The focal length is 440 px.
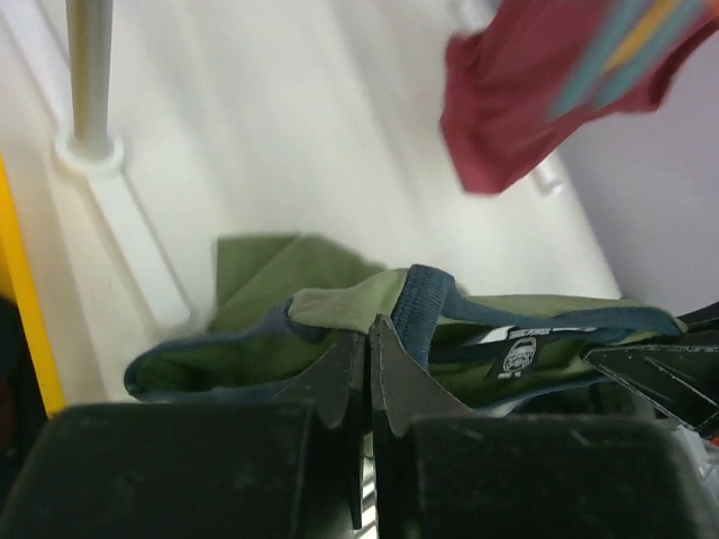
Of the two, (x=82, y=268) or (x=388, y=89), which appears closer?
(x=82, y=268)

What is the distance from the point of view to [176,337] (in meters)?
0.399

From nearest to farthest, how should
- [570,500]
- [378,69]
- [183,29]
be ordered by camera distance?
[570,500], [183,29], [378,69]

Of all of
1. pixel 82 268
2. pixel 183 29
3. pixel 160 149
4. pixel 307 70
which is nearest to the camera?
pixel 82 268

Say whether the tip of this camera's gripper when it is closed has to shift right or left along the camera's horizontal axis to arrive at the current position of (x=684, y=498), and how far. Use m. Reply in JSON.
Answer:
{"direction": "right", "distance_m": 0.021}

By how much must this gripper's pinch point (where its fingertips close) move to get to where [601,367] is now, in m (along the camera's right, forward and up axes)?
(0.161, 0.149, -0.048)

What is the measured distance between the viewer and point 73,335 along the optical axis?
366 mm

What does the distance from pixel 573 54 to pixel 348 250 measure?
369 millimetres

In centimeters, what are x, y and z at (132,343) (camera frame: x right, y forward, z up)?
(-20.7, 38.6, -6.5)

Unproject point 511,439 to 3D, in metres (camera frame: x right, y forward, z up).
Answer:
(0.011, 0.032, -0.013)

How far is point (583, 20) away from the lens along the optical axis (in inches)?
20.06

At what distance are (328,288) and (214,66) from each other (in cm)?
28.5

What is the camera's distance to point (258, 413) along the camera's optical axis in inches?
1.34

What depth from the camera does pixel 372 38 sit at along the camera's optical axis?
0.627 metres

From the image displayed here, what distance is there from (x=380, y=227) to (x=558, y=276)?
13.25 inches

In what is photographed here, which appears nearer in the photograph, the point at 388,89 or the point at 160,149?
the point at 160,149

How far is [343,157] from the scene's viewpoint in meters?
0.550

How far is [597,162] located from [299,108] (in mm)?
564

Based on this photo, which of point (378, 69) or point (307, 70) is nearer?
point (307, 70)

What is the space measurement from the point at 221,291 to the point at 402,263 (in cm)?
22.7

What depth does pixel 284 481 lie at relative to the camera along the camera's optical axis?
3.3cm

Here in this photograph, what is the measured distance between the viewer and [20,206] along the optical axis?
1.213 ft

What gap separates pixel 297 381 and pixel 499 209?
2.078 ft

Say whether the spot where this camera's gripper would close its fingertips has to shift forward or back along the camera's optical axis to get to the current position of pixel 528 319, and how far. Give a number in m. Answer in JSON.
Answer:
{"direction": "forward", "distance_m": 0.092}

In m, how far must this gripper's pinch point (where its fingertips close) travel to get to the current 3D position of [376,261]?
0.387

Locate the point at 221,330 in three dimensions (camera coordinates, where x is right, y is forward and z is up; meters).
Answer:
(-0.133, 0.405, -0.056)

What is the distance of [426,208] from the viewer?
1.964 feet
